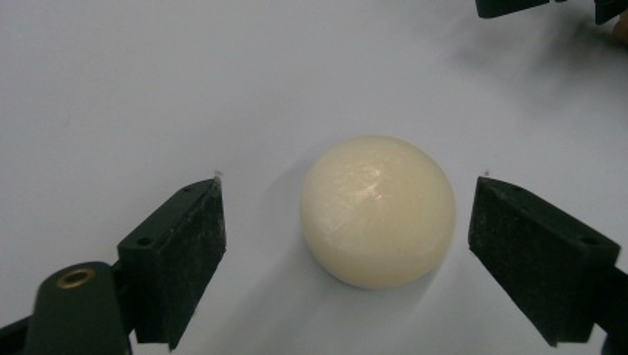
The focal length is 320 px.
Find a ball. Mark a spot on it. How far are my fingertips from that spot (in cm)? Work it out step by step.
Where the fingertips would meet: at (341, 199), depth ≈ 11.4 cm
Ball: at (378, 212), depth ≈ 13.2 cm
Forward = object depth − fingertip depth = 13.2 − 11.4 = 1.8 cm
Right of the fingertips ≈ 1.7 cm
Down from the fingertips ≈ 0.7 cm
Total distance = √(forward² + right² + down²) = √(1.8² + 1.7² + 0.7²) = 2.6 cm
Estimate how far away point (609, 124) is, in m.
0.203
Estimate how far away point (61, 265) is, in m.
0.151
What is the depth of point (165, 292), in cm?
6.6
